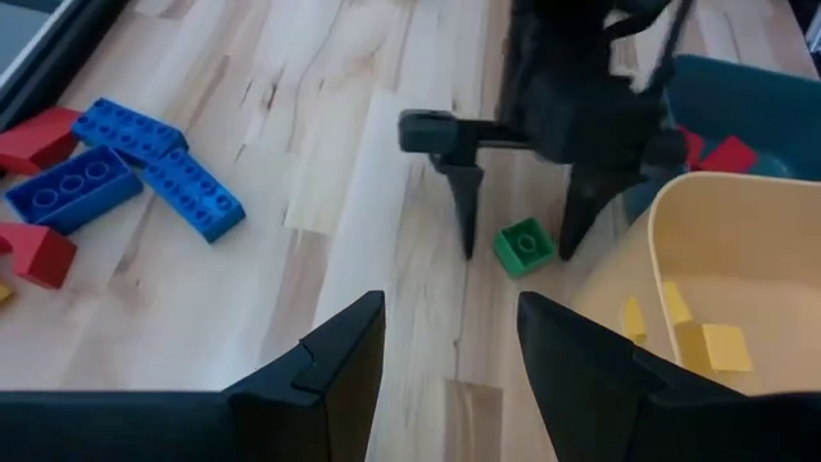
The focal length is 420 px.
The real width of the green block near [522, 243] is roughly 38mm.
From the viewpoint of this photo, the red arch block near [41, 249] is 236mm away.
